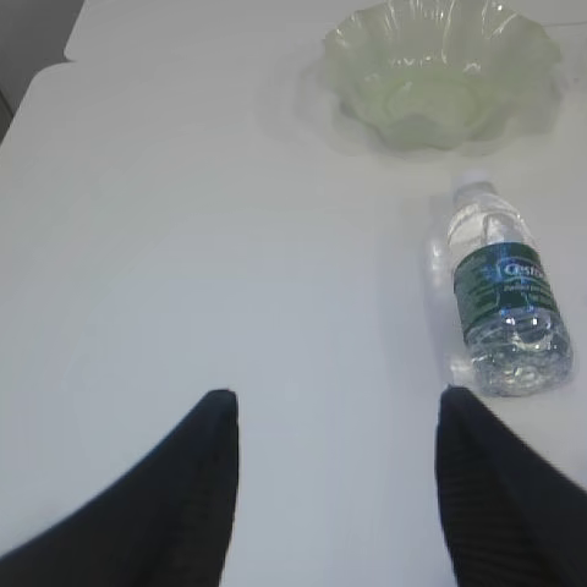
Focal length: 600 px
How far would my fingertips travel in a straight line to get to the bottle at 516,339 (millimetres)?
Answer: About 260 millimetres.
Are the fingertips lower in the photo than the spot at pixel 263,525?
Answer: No.
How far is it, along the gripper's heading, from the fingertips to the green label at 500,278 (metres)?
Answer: About 0.253 metres.
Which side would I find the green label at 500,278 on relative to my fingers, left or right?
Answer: Right.
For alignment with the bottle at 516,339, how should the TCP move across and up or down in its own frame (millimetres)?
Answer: Right: 109 millimetres, down: 91 millimetres.
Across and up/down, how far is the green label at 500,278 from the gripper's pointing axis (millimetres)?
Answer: Right: 106 millimetres, down: 66 millimetres.
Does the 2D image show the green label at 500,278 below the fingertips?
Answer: No.
